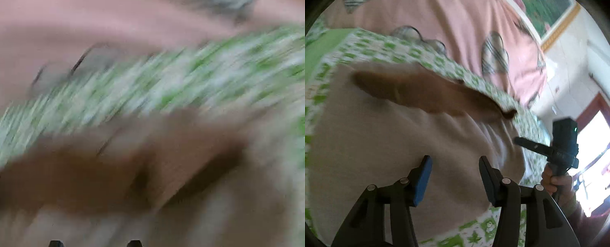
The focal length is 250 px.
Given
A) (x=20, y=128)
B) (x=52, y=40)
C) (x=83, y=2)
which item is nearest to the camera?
(x=83, y=2)

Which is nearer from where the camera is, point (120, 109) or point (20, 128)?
point (120, 109)

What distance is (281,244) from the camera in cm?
12.9

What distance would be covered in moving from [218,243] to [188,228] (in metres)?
0.027

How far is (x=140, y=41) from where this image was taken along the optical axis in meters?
0.377

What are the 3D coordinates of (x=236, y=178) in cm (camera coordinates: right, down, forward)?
(6.5, 3.8, 18.4)

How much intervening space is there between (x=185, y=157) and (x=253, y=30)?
0.224 meters

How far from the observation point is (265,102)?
23.0 centimetres

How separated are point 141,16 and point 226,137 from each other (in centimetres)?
23.5

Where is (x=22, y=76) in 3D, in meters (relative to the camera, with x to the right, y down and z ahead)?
(-0.255, -0.108, 0.462)

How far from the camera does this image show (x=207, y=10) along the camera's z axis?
0.332 m

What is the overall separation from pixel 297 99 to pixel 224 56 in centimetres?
12.5

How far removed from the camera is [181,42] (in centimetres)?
36.0

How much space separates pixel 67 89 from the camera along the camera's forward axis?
0.429 metres

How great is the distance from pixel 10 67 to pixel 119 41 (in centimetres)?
24.0

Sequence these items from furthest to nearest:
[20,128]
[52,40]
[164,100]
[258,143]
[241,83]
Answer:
[20,128] > [52,40] > [164,100] > [241,83] > [258,143]

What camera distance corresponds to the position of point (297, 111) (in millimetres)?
200

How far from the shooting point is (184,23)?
35.2cm

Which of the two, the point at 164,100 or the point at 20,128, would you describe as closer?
the point at 164,100

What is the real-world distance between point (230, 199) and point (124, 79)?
0.803ft

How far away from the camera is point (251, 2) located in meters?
0.305

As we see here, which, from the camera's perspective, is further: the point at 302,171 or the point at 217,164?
the point at 217,164

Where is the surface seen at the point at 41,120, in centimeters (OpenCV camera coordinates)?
(-19.6, -1.0, 42.2)
